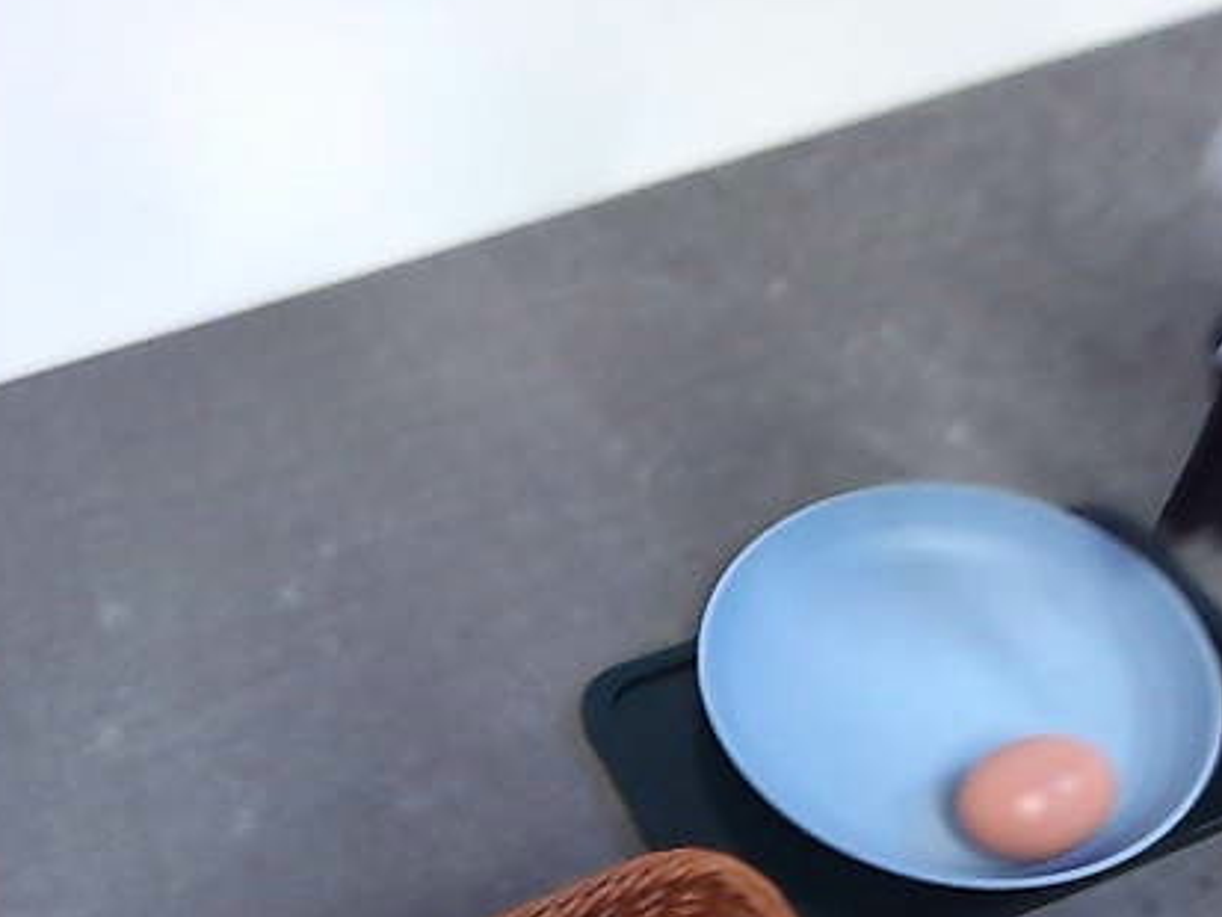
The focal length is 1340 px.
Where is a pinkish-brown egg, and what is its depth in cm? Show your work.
Position in the image: (1037, 797)
Edges: (965, 833), (1108, 762)
Size in pixels = √((1108 - 965)² + (833 - 762)²) = 160 px
True size ≈ 5.8 cm
Depth = focal length × true size / size in pixels = 1340 × 5.8 / 160 = 48.6 cm
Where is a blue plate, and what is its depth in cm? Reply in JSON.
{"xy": [903, 631], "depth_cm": 59.5}
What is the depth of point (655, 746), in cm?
56.2
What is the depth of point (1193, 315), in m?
0.73
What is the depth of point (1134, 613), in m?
0.58
